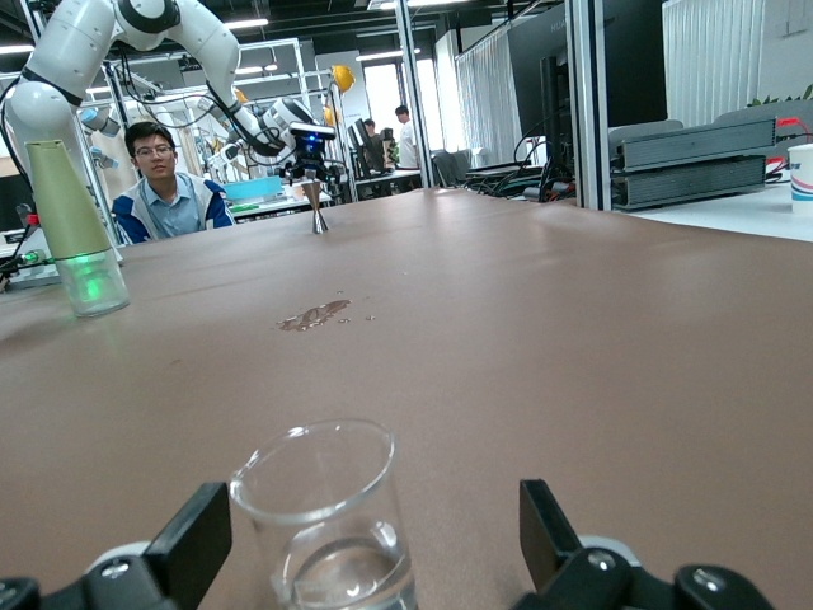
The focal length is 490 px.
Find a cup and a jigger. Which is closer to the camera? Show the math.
Cup: pixel (318, 496), depth: about 22.2 cm
Jigger: pixel (311, 187), depth: about 114.6 cm
Comparison: 22.2 < 114.6
Answer: cup
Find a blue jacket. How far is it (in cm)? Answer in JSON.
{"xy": [134, 221], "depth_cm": 202.9}
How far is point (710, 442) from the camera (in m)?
0.219
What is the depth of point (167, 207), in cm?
207.6
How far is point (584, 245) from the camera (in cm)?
60.1
